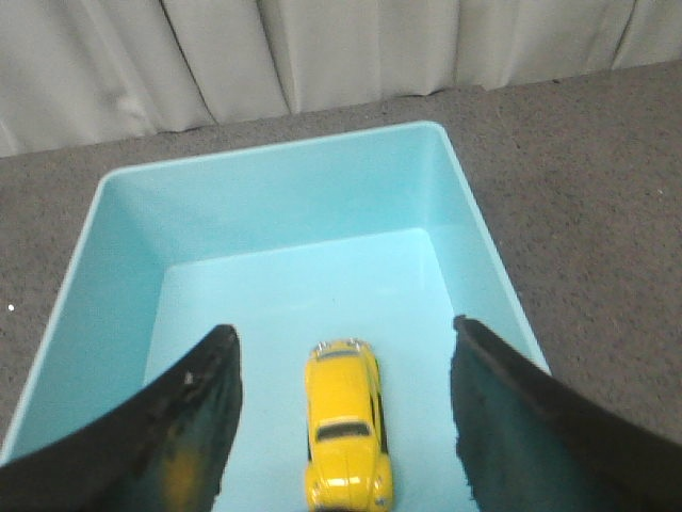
In the gripper's own frame, where vertically is the yellow beetle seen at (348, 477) compared with the gripper's line of pointing in metres? Round it. Format: JSON Positive means up. -> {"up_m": -0.14}
how far to the blue box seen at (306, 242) from the fingertips
Answer in metres. Round it. Format: JSON -> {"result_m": 0.32}
What's the approach-axis offset to the yellow beetle from the fingertips in metres? Round it. Format: JSON -> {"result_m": 0.11}
